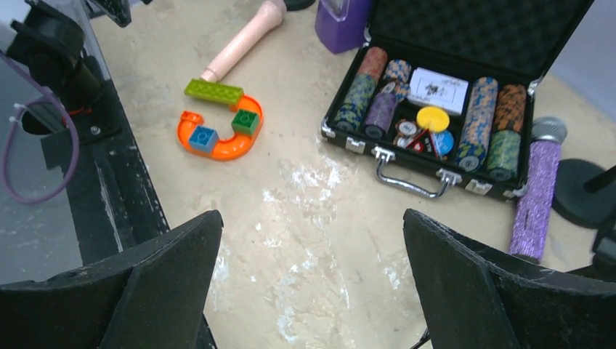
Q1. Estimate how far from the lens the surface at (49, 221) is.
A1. 432 mm

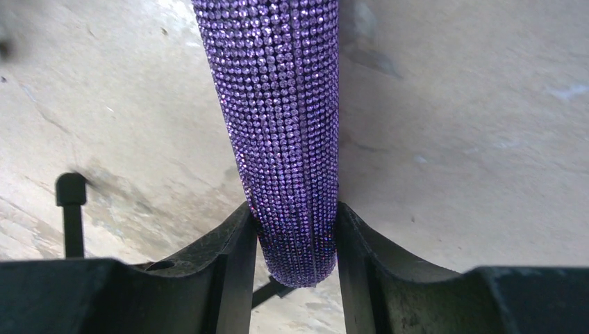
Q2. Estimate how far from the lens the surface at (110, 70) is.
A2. 140 mm

